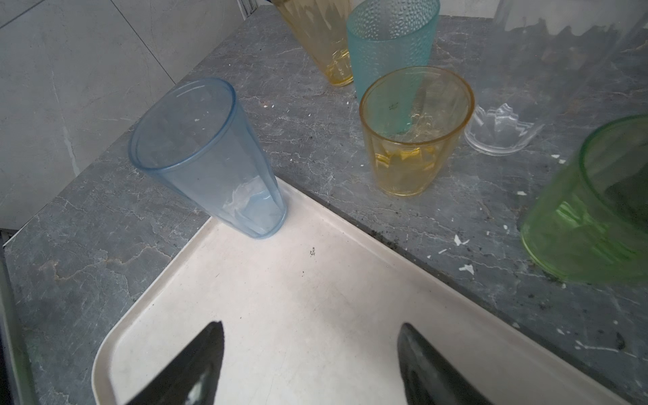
> Teleop here, how wide is the tall translucent blue tumbler at pixel (214, 167) so I can set the jaws? In millimeters, please. No need to be exact. Return JSON.
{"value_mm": 67}
> Please give distance of the tall translucent blue tumbler at pixel (214, 167) from the tray at pixel (311, 294). In millimeters, please. No need to be exact. Return JSON.
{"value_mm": 141}
> Given the tray and the tall translucent blue tumbler at pixel (214, 167), return the one closer to the camera. Return JSON.
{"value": "tall translucent blue tumbler"}
